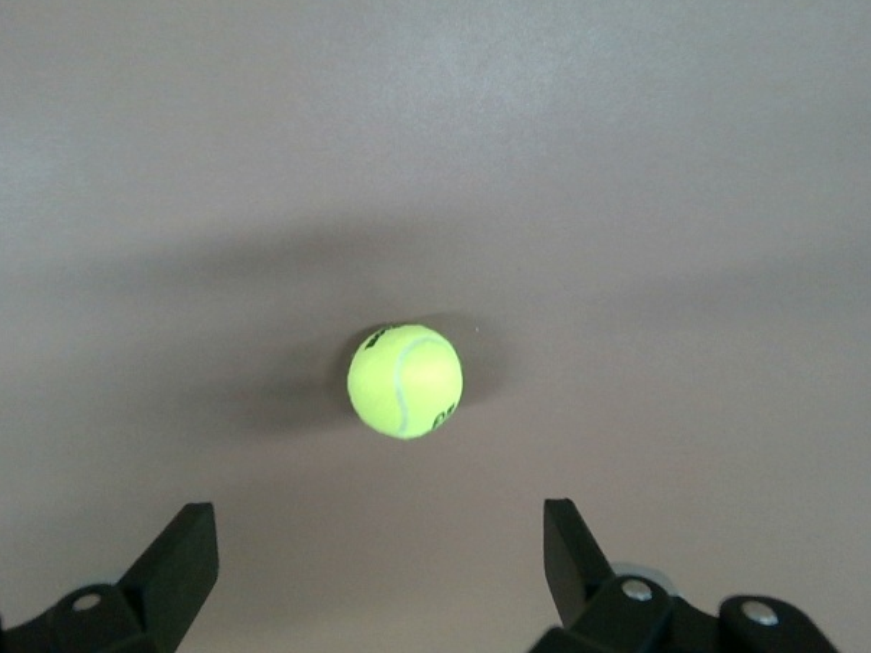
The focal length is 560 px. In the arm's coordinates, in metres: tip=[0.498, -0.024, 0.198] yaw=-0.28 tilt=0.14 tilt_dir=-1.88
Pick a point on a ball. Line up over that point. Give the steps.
Ball: at (407, 382)
Going straight down, the gripper lands at: (397, 326)
Gap right in the image ≈ 0.006 m
Gap up in the image ≈ -0.025 m
Image right, in the arm's axes = (cos(yaw), sin(yaw)) = (cos(-0.28), sin(-0.28)) = (0.961, -0.276)
Image up, in the arm's axes = (-sin(yaw), cos(yaw)) = (0.276, 0.961)
Move = gap right × image right + gap up × image up = 0.006 × (0.961, -0.276) + (-0.025) × (0.276, 0.961) = (-0.001, -0.026) m
Target = tip + move = (0.498, -0.024) + (-0.001, -0.026) = (0.497, -0.050) m
Distance to move = √((-0.001)² + (-0.026)²) = 0.026 m
Lined up before the move (within 0.02 m)? 0.026 ≥ 0.02, so no
